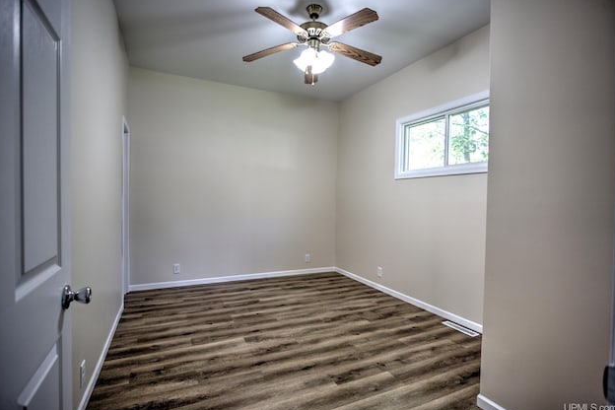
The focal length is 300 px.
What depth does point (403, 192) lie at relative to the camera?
3.75m

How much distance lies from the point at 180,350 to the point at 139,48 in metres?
3.12

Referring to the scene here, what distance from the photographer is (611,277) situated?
125 cm

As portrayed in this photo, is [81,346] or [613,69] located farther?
[81,346]

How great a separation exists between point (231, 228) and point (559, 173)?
3776 mm

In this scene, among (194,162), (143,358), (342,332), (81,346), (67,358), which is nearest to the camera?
(67,358)

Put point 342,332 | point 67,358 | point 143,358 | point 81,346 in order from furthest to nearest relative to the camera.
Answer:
1. point 342,332
2. point 143,358
3. point 81,346
4. point 67,358

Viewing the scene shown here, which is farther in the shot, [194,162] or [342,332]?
[194,162]

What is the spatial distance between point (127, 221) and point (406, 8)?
148 inches

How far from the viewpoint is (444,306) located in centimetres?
319

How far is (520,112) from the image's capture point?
1.60 m

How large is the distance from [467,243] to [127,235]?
12.8 ft

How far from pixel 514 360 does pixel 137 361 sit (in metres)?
2.46

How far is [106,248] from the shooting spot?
2324 mm

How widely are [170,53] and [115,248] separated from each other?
2.22 metres

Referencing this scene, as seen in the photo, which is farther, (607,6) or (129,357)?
(129,357)

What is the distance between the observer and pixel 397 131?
12.6 feet

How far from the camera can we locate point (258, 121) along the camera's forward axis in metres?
4.53

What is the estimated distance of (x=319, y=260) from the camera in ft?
16.6

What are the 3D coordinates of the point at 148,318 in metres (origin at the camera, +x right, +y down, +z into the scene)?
(-1.59, 1.14, 3.00)

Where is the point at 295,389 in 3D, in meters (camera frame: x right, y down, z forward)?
(-0.08, 1.18, 1.91)

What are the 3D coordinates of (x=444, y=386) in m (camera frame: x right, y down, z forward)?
(0.89, 1.19, 1.98)

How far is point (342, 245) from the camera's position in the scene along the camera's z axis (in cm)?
501
